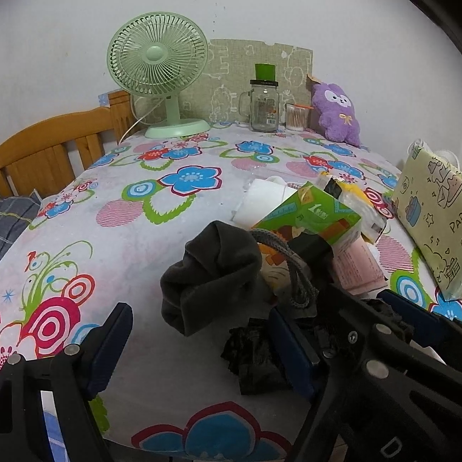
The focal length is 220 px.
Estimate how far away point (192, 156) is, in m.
0.35
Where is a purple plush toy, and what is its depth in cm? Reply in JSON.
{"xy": [337, 117], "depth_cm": 41.6}
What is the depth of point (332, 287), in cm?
9.0
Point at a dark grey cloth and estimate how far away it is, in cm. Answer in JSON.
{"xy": [216, 273], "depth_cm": 9.3}
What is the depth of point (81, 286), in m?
0.15
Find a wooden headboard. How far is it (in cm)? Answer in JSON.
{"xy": [35, 159], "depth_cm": 63.9}
